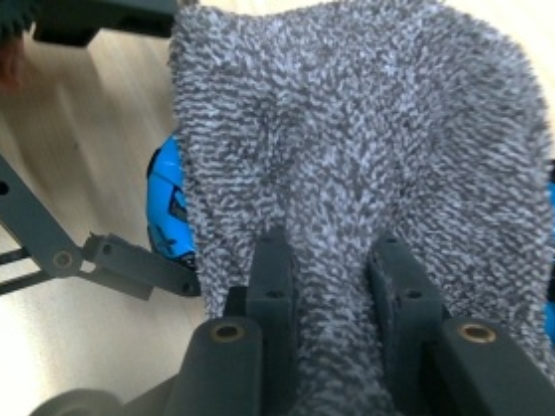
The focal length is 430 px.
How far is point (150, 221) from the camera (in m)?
0.147
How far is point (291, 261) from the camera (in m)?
0.087
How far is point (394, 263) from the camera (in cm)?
8.3
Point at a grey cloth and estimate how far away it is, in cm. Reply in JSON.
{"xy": [365, 158], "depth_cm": 9.7}
